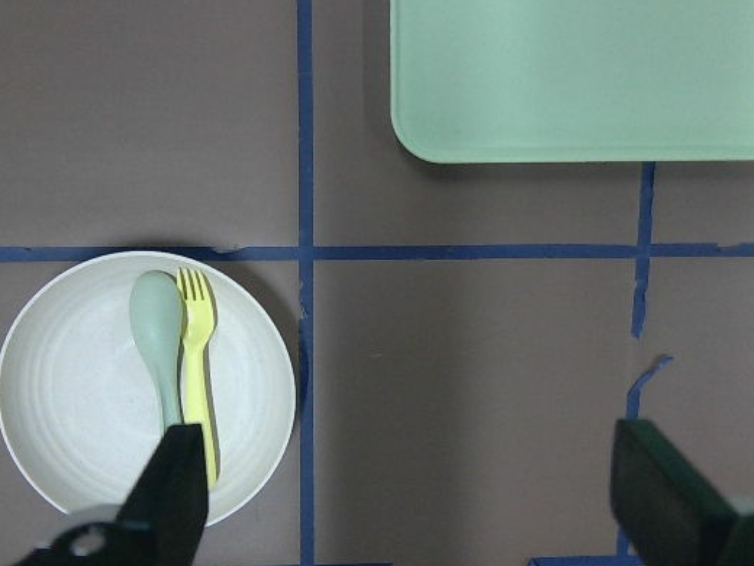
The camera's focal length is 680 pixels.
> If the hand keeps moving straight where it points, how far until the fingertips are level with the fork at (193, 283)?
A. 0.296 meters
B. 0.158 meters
A
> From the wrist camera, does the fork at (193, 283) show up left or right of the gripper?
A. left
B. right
A
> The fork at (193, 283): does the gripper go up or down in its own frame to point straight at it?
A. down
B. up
A
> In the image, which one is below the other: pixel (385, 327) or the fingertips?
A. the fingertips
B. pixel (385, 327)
A
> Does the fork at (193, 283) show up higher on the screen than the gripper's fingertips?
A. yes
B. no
A
